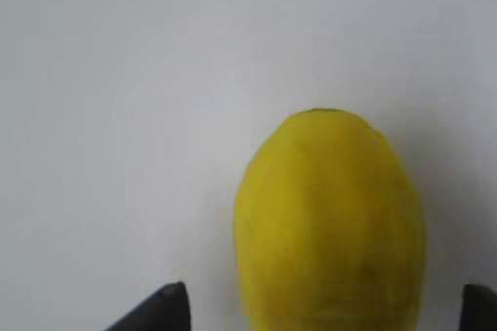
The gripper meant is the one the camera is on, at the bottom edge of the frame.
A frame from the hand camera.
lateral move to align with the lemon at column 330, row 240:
right 0.001 metres
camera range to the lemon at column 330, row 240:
0.103 metres
